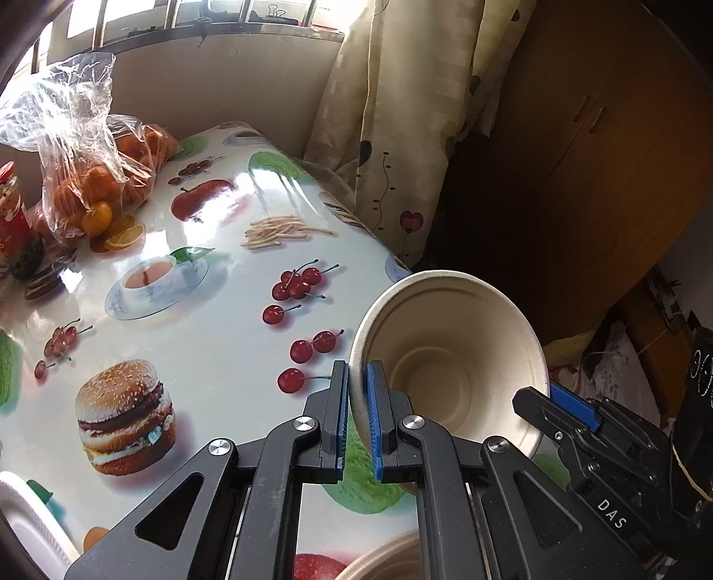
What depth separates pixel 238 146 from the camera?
1.141ft

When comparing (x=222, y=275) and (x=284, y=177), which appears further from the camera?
(x=284, y=177)

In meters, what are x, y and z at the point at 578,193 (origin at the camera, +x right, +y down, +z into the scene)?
(0.619, -0.292, 0.524)

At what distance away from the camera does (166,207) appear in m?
0.257

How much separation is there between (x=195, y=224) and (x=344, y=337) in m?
0.201

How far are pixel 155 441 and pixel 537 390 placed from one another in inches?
9.86

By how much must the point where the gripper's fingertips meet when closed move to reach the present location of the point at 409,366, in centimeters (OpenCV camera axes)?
(3.7, 1.0, 4.4)

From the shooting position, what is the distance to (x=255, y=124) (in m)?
0.467

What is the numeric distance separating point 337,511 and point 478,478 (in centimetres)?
13.1

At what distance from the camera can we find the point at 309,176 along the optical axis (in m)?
0.349

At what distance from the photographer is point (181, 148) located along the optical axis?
0.331 m

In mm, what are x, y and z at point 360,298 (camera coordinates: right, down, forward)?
(5, 0, 248)

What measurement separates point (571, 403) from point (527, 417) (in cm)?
3.7

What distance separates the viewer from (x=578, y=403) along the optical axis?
0.394 ft

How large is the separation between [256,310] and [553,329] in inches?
35.13

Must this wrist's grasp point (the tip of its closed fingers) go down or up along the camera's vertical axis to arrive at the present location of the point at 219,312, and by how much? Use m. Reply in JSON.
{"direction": "up", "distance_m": 0.024}

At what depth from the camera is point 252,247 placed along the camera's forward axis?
9.97 inches

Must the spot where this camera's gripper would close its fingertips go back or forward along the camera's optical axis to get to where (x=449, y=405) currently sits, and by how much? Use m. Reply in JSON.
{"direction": "forward", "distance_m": 0.041}

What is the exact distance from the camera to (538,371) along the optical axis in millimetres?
142

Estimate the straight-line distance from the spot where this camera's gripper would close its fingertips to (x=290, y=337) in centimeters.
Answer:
9.6

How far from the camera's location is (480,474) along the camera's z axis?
6.3 cm

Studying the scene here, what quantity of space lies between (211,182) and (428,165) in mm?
330

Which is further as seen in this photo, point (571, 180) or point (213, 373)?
point (571, 180)

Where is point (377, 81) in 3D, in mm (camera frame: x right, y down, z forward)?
(34, -324, 313)

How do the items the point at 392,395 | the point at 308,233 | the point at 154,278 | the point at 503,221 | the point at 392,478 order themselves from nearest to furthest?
the point at 392,478, the point at 392,395, the point at 154,278, the point at 308,233, the point at 503,221

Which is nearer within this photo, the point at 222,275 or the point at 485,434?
the point at 485,434

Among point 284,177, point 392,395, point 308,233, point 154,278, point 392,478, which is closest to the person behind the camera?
point 392,478
